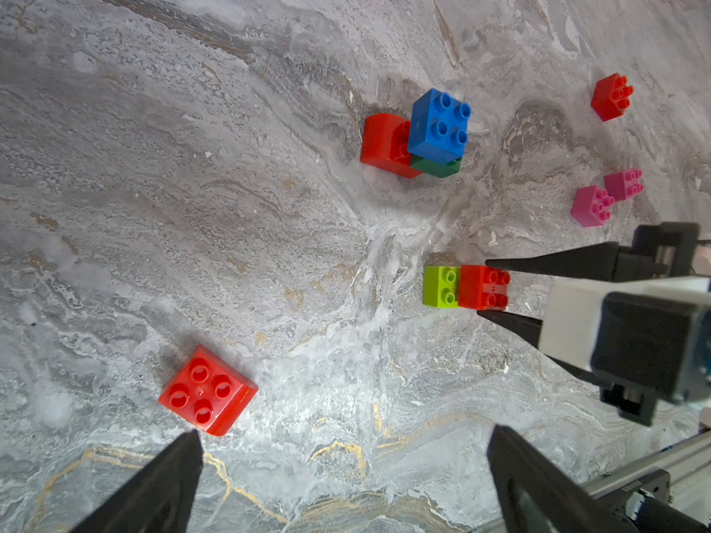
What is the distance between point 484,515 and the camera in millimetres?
290

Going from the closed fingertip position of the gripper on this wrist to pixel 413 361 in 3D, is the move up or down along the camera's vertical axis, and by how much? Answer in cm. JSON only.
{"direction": "down", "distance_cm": 2.3}

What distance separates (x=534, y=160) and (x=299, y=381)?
0.303 m

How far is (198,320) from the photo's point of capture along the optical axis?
179mm

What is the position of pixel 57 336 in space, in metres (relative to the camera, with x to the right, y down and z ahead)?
(-0.156, 0.034, 0.150)

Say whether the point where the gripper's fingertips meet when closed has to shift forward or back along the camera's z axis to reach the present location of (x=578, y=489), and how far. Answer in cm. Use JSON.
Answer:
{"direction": "back", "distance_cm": 2.7}

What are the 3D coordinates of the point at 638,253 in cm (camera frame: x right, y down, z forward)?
(15.5, -0.6, 17.0)

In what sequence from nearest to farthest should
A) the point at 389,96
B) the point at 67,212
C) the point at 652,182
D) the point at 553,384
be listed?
the point at 67,212
the point at 389,96
the point at 553,384
the point at 652,182

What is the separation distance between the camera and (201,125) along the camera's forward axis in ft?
0.589

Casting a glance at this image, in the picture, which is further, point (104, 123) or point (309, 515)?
point (309, 515)

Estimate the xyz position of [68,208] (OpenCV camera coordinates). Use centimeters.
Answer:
(-15.1, -2.9, 15.2)

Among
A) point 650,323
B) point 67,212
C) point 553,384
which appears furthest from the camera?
point 553,384

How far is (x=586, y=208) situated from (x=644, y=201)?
0.535ft

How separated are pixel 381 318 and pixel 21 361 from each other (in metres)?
0.211

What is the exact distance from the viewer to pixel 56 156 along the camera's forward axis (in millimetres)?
150

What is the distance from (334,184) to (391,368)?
0.466 feet

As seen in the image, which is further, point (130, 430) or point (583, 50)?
point (583, 50)

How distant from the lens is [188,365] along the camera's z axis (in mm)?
162

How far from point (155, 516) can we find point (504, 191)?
32.0cm

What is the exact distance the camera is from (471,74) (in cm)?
27.4

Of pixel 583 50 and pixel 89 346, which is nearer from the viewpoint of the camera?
pixel 89 346

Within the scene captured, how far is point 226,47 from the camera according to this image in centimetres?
18.5

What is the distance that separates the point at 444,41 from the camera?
260 mm

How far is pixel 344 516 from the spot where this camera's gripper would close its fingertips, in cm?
18.1

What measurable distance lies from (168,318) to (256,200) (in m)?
0.086

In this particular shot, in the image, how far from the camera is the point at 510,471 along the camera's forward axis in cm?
8.4

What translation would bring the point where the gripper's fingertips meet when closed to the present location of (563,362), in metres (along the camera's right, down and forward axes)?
(0.090, -0.014, 0.033)
